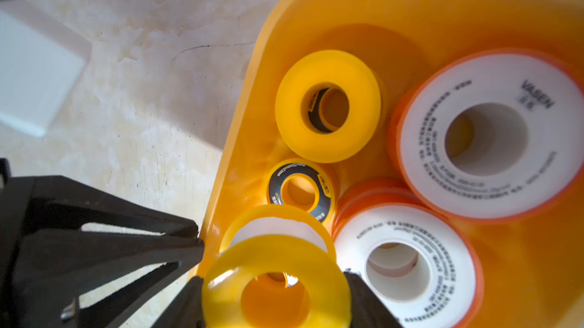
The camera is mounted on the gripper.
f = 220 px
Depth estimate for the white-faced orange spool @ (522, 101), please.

approximately 9.8 cm

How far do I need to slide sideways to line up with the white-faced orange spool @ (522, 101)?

10.8 cm to the right

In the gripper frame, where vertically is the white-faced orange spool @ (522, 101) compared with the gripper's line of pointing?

6.6 cm up

